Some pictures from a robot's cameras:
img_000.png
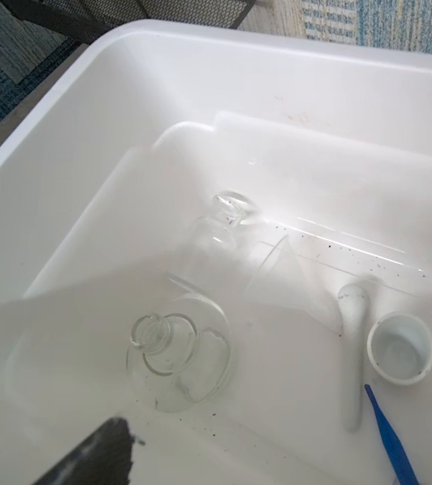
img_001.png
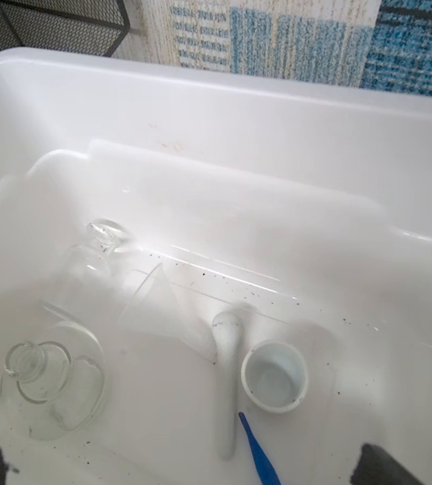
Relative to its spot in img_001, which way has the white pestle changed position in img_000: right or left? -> Right.
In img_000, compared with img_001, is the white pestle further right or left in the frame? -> Right.
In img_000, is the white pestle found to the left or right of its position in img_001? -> Right.
